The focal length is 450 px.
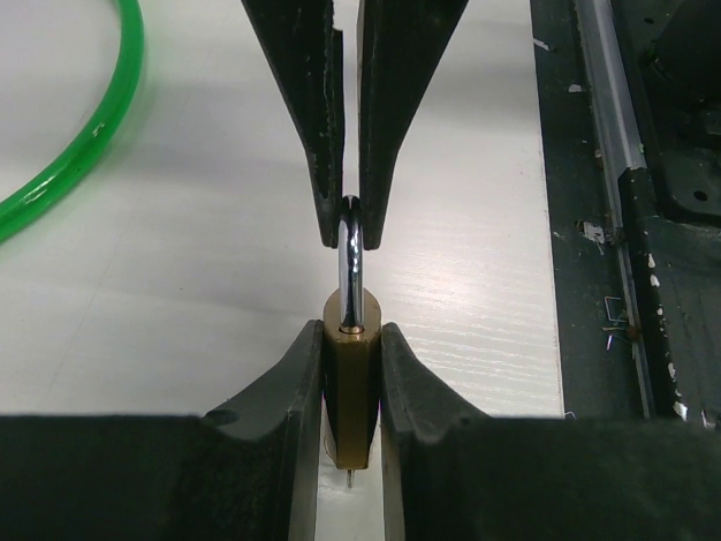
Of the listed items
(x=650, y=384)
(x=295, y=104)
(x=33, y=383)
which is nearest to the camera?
(x=295, y=104)

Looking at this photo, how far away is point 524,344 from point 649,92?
172 mm

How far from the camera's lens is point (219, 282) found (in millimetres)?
187

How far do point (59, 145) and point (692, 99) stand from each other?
329 millimetres

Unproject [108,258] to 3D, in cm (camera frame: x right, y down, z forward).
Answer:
(-10.7, -0.5, 18.9)

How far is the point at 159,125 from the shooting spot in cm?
22.9

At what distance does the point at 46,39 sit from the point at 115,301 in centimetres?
18.3

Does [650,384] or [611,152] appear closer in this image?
[650,384]

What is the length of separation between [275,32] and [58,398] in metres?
0.15

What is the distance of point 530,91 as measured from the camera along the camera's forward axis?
25.9 cm

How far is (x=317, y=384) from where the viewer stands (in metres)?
0.09

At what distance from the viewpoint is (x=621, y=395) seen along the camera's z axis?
189mm

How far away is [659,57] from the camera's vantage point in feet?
0.81

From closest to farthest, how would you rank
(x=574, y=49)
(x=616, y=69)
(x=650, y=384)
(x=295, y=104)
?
(x=295, y=104) < (x=650, y=384) < (x=616, y=69) < (x=574, y=49)

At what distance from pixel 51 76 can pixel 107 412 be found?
7.60 inches

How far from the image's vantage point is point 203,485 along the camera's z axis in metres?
0.03

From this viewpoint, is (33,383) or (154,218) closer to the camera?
(33,383)

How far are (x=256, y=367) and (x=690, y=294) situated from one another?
18.9cm

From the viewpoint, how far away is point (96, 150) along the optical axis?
0.21 meters

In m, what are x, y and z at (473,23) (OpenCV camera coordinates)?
(0.073, -0.159, 0.288)

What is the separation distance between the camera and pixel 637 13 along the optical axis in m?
0.28

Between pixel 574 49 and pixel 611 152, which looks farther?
pixel 574 49

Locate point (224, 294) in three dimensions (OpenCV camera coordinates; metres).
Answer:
(-0.056, 0.010, 0.184)
